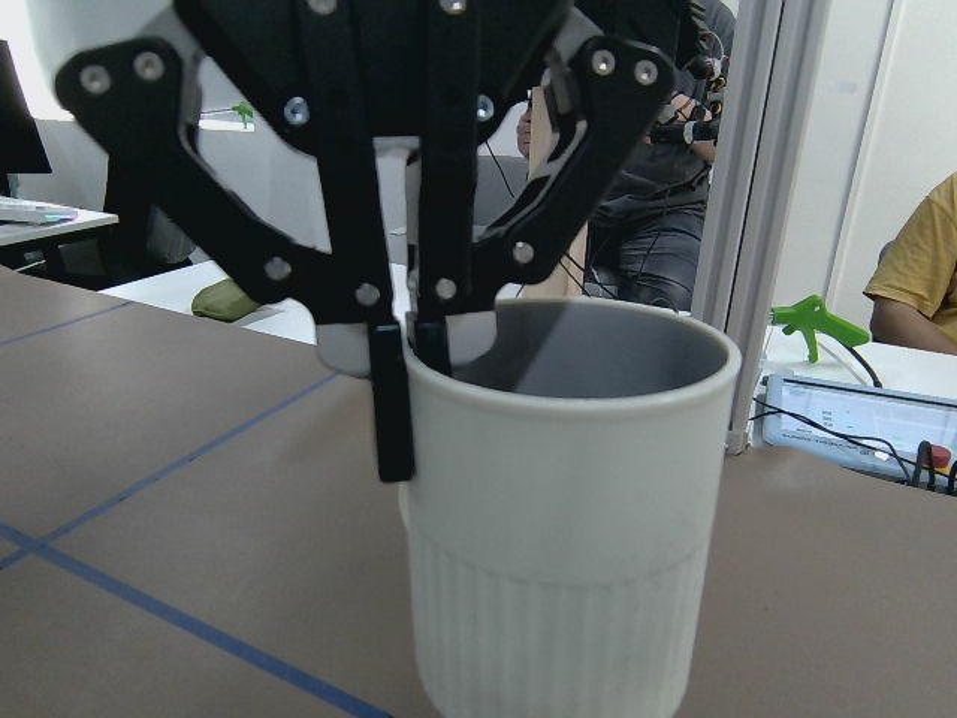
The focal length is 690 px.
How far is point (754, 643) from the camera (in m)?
0.42
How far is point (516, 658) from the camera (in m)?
0.15
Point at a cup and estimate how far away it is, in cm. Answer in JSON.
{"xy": [570, 449], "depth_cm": 13.5}
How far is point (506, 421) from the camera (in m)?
0.14
